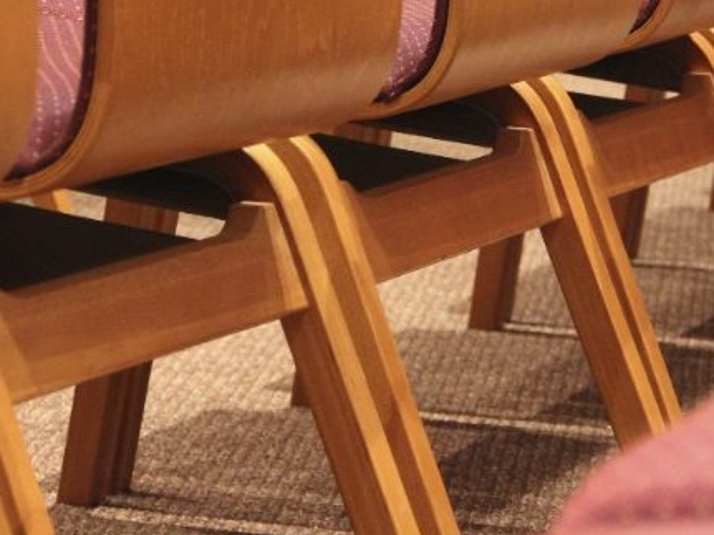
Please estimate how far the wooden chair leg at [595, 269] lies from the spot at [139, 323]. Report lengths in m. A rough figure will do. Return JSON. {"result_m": 0.7}
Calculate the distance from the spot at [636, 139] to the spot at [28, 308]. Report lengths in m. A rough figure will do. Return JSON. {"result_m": 1.0}
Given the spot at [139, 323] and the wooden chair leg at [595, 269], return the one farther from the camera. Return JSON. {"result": "wooden chair leg at [595, 269]"}
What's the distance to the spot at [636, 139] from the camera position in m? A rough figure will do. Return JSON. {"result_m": 3.5}
